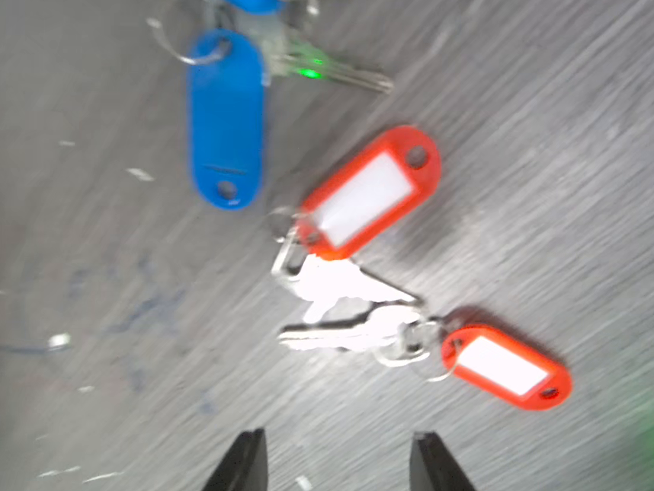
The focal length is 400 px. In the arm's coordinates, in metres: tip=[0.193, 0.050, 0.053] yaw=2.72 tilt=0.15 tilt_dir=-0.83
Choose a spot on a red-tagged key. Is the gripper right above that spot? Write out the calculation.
Red-tagged key: at (387, 179)
Going straight down, the gripper lands at: (369, 321)
Gap right in the image ≈ 0.004 m
Gap up in the image ≈ 0.049 m
Image right, in the arm's axes = (cos(yaw), sin(yaw)) = (cos(2.72), sin(2.72)) = (-0.912, 0.409)
Image up, in the arm's axes = (-sin(yaw), cos(yaw)) = (-0.409, -0.912)
Move = gap right × image right + gap up × image up = 0.004 × (-0.912, 0.409) + 0.049 × (-0.409, -0.912) = (-0.024, -0.043) m
Goal = tip + move = (0.193, 0.050) + (-0.024, -0.043) = (0.169, 0.007) m
Length of the move = √((-0.024)² + (-0.043)²) = 0.049 m
Lined up (within 0.02 m)? 0.049 ≥ 0.02, so no
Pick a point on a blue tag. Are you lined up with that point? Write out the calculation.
Blue tag: at (225, 85)
Going straight down, the gripper lands at: (369, 321)
Gap right in the image ≈ -0.043 m
Gap up in the image ≈ 0.073 m
Image right, in the arm's axes = (cos(yaw), sin(yaw)) = (cos(2.72), sin(2.72)) = (-0.912, 0.409)
Image up, in the arm's axes = (-sin(yaw), cos(yaw)) = (-0.409, -0.912)
Move = gap right × image right + gap up × image up = -0.043 × (-0.912, 0.409) + 0.073 × (-0.409, -0.912) = (0.009, -0.084) m
Goal = tip + move = (0.193, 0.050) + (0.009, -0.084) = (0.202, -0.034) m
Length of the move = √(0.009² + (-0.084)²) = 0.084 m
Lined up (within 0.02 m)? 0.084 ≥ 0.02, so no
